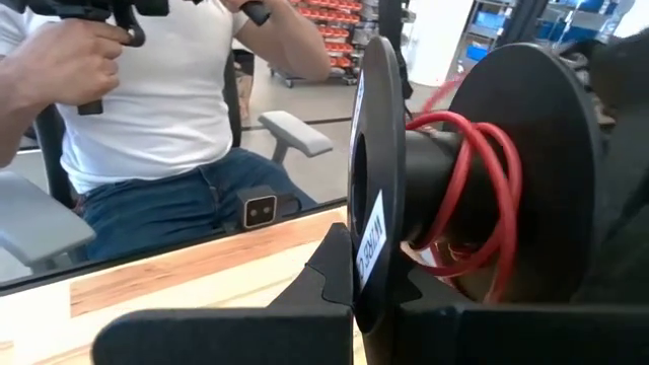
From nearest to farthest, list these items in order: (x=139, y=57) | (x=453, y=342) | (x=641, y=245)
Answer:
(x=453, y=342) → (x=641, y=245) → (x=139, y=57)

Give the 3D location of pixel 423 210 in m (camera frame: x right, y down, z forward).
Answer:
(0.029, 0.008, 0.095)

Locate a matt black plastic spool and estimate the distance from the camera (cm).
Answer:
[445,173], 9.5 cm

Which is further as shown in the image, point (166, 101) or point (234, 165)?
point (234, 165)

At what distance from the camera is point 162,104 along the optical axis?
639mm

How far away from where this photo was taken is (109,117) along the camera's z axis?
0.607m

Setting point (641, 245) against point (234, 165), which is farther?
point (234, 165)

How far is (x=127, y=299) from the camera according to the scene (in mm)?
326

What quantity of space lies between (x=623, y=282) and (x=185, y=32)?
68.5cm

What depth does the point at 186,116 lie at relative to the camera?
678 millimetres

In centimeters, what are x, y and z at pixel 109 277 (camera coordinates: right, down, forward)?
(-22.5, 10.1, 34.4)

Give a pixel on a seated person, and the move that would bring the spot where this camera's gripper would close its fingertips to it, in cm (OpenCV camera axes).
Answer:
[152,112], offset (-34.0, -15.5, 52.5)

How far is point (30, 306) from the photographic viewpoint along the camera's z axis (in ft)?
1.001

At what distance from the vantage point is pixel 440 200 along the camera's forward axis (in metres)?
0.095

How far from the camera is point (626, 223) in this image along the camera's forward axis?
0.222 ft

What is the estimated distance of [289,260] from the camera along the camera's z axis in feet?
1.330

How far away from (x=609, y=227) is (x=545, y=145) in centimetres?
2.4

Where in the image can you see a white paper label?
[370, 243]

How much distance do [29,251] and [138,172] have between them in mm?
218
